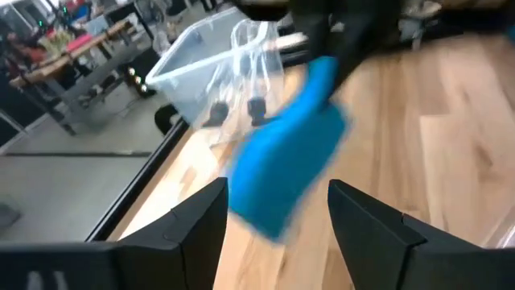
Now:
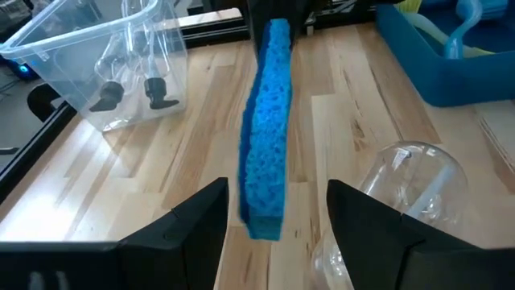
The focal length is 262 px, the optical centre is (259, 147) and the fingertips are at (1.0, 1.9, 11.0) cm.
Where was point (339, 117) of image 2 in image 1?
[456, 141]
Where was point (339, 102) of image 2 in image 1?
[456, 124]
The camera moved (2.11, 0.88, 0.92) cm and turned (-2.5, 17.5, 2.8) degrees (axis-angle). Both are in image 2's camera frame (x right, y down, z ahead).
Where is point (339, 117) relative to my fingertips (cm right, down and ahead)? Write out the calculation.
Same point in image 1: (456, 141)
Lens distortion: small, but the point shifts too little to triangulate reliably
Estimated depth ≈ 33.1 cm
Right of the camera = (x − centre x) × depth / focal length = (339 − 259) × 33.1 / 262 = 10.1 cm
Down from the camera = (y − centre y) × depth / focal length = (117 − 147) × 33.1 / 262 = -3.8 cm
From the fingertips = (right, down, depth) − fingertips = (10.1, -3.8, 33.1) − (1.0, 1.9, 11.0) = (9.1, -5.7, 22.1) cm
Between the fingers? no
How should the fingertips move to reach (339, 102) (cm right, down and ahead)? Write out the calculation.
Same point in image 1: (456, 124)
Lens distortion: small, but the point shifts too little to triangulate reliably
Estimated depth ≈ 34.8 cm
Right of the camera = (x − centre x) × depth / focal length = (339 − 259) × 34.8 / 262 = 10.6 cm
Down from the camera = (y − centre y) × depth / focal length = (102 − 147) × 34.8 / 262 = -6.0 cm
From the fingertips = (right, down, depth) − fingertips = (10.6, -6.0, 34.8) − (1.0, 1.9, 11.0) = (9.6, -7.9, 23.8) cm
Between the fingers? no
